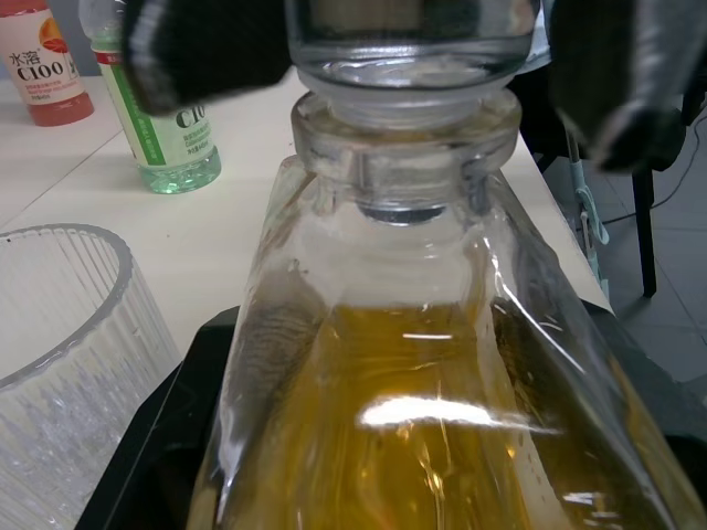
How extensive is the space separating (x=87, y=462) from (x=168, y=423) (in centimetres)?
6.6

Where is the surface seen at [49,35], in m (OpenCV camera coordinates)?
(-0.308, -0.232, 0.435)

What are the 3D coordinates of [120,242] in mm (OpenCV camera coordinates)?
(-64, -6, 120)

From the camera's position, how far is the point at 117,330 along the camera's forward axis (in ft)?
0.34

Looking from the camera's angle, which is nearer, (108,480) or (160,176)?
(108,480)

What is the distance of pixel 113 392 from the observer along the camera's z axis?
0.10 meters

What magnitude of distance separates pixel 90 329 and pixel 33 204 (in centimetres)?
30.3

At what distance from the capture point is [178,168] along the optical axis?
31.8 centimetres

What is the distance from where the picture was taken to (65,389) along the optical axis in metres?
0.09

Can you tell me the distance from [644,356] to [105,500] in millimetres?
80

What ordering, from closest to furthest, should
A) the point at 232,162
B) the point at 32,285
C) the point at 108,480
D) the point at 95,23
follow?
1. the point at 108,480
2. the point at 32,285
3. the point at 95,23
4. the point at 232,162

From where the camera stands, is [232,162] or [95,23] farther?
[232,162]

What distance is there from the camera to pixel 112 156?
1.276 feet

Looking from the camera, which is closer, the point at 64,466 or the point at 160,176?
the point at 64,466

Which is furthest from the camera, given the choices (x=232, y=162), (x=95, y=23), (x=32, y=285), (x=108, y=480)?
(x=232, y=162)

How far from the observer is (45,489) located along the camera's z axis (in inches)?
4.03

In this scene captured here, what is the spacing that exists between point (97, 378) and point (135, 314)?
0.056 feet

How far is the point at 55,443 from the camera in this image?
3.85 inches

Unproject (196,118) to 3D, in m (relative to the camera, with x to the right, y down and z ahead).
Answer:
(-0.114, -0.106, 0.315)

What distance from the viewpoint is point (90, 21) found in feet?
0.87

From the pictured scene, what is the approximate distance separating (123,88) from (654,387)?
325mm

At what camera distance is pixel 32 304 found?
13.1 centimetres

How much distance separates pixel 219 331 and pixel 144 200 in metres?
0.29
